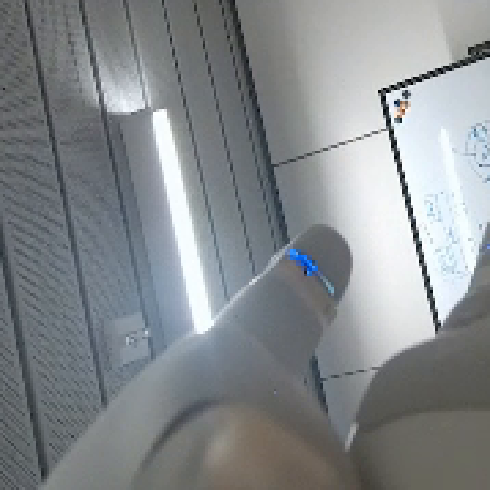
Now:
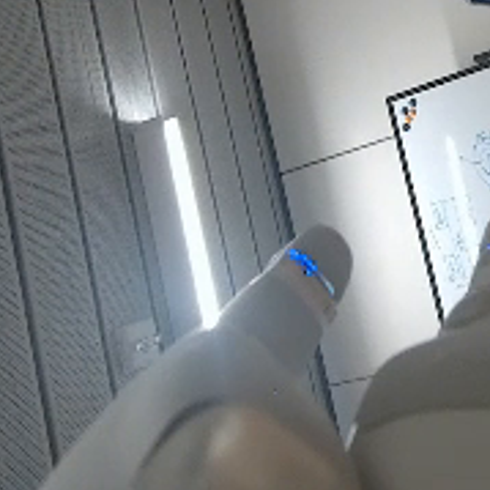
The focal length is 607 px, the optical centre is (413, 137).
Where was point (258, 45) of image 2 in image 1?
[250, 36]
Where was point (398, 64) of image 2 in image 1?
[390, 56]
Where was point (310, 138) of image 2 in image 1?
[302, 131]
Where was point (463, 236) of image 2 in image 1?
[455, 229]
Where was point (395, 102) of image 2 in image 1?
[388, 94]
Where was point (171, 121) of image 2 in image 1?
[160, 113]
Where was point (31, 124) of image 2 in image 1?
[16, 117]
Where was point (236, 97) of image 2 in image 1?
[227, 89]
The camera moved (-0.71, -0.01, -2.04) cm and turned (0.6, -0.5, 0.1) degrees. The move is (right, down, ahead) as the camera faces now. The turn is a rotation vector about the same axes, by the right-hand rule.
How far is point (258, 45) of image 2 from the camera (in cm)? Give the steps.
Same point in image 1: (250, 36)
Lens distortion: small, but non-square pixels can throw off triangulation
Depth: about 272.9 cm
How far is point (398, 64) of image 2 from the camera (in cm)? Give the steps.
Same point in image 1: (390, 56)
Lens distortion: small, but non-square pixels can throw off triangulation
Depth: about 253.5 cm
